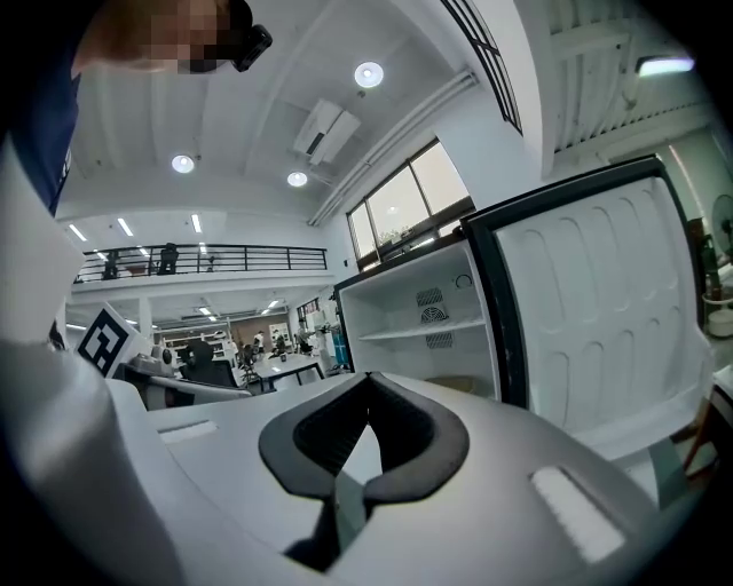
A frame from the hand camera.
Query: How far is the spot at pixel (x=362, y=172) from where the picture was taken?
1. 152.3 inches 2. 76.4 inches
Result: 1
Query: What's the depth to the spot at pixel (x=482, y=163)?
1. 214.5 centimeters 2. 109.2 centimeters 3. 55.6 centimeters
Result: 1
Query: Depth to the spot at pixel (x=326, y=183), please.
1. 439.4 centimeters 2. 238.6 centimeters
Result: 1
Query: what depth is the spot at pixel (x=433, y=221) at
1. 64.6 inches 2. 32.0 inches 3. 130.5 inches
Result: 3
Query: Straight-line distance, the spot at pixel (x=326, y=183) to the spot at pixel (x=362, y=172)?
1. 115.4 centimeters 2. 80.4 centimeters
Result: 1
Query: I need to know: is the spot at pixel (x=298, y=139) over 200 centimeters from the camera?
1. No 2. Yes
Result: 2
